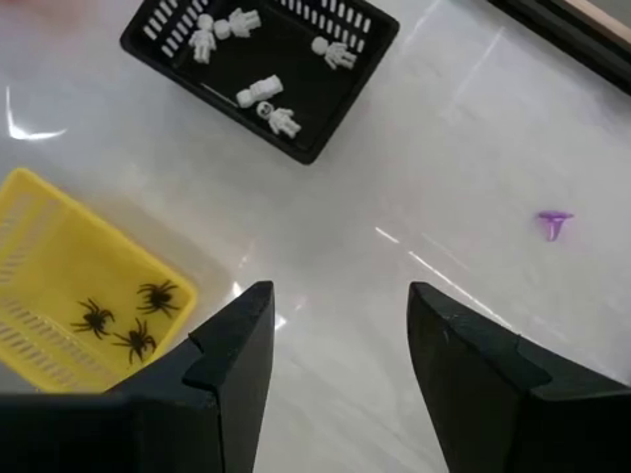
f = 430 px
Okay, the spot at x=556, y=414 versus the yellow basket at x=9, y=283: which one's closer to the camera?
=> the spot at x=556, y=414
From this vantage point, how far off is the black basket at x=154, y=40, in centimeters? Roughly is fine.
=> 30 centimetres
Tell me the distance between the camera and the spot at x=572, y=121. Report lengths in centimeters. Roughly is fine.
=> 33 centimetres
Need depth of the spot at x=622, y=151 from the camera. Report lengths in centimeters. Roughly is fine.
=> 33 centimetres
